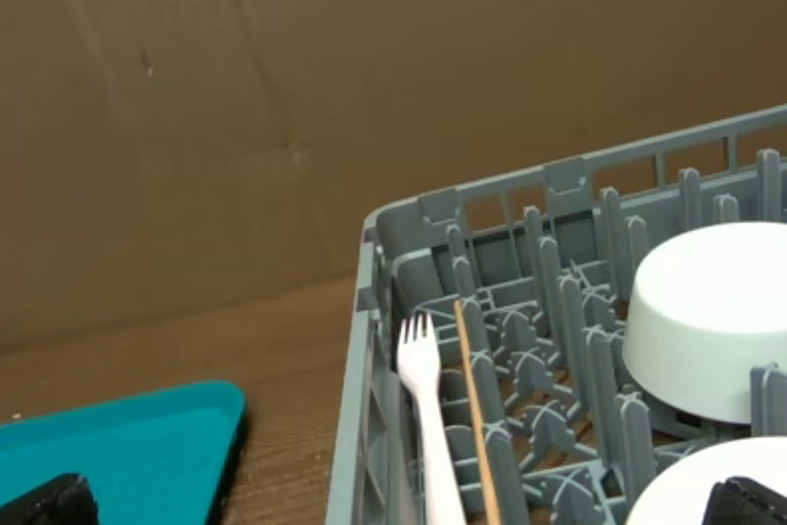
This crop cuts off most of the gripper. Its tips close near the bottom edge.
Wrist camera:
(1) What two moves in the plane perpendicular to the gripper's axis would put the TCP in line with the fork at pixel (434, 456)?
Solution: Right by 1.5 cm, down by 15.1 cm
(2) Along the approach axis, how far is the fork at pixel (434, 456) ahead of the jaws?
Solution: About 19.0 cm
